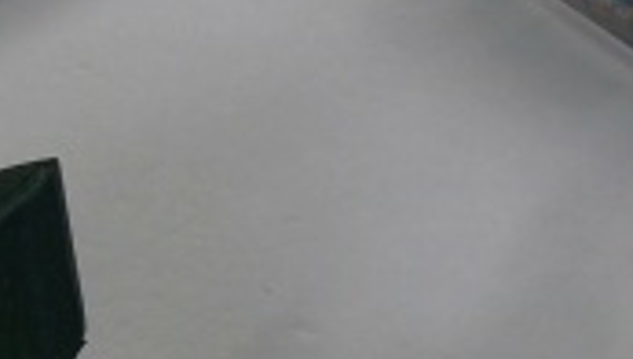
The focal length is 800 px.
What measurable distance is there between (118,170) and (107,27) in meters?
0.04

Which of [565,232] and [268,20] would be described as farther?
[268,20]

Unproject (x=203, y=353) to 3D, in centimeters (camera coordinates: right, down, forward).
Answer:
(-1.9, 2.9, 13.3)

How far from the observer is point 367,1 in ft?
0.59

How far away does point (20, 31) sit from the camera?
0.17m

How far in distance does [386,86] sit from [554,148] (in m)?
0.04

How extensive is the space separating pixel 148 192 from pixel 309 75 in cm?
4.2

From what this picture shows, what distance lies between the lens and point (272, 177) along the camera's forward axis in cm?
15.3

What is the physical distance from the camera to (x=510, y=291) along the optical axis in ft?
0.46

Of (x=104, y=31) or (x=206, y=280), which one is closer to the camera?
(x=206, y=280)

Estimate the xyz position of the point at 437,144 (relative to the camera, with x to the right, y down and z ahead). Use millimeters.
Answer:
(24, -7, 158)

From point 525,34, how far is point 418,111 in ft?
0.11

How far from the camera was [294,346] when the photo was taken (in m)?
0.13

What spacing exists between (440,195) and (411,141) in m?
0.01

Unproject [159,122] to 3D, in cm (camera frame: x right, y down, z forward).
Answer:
(-3.1, -1.1, 16.1)

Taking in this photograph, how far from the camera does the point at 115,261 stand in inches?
5.62

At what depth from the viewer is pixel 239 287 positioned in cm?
14.0

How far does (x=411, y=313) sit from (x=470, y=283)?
0.040 feet

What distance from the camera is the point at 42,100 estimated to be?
0.16 meters

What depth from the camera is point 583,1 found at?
16.9cm

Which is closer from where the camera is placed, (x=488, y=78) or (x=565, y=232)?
(x=565, y=232)
